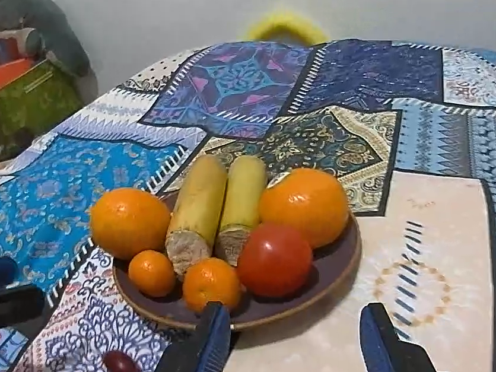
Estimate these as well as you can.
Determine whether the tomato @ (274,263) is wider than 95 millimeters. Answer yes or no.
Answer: No.
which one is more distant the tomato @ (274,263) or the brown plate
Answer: The brown plate.
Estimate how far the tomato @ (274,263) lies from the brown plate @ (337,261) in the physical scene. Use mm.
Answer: ~57 millimeters.
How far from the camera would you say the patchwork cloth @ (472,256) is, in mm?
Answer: ~251 millimeters.
